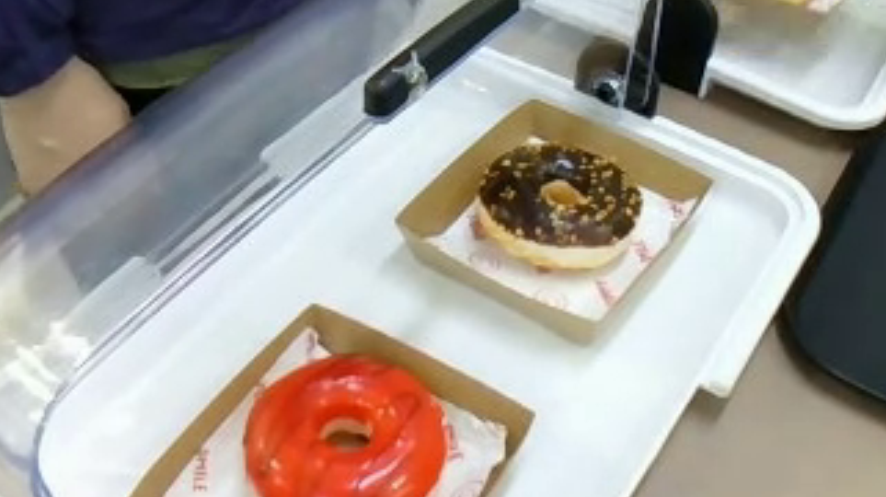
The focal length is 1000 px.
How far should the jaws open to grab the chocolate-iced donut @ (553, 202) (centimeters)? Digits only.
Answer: 9.0
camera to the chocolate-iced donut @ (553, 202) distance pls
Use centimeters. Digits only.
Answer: 56.0
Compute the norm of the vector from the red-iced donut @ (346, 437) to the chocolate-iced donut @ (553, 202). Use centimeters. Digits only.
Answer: 18.8
